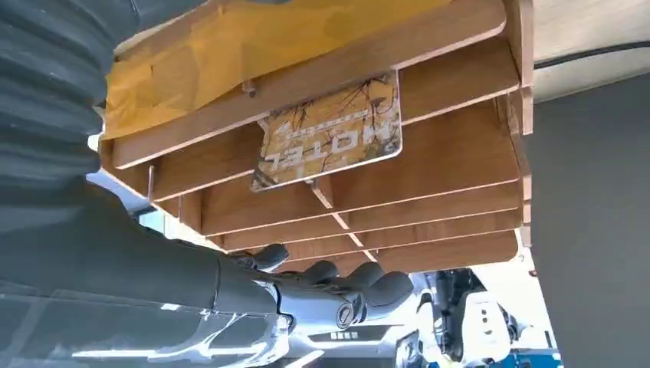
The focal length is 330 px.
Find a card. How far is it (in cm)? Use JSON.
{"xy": [330, 132], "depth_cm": 11.5}
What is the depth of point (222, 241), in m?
0.244
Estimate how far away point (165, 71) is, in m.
0.174
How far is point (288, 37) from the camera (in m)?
0.142
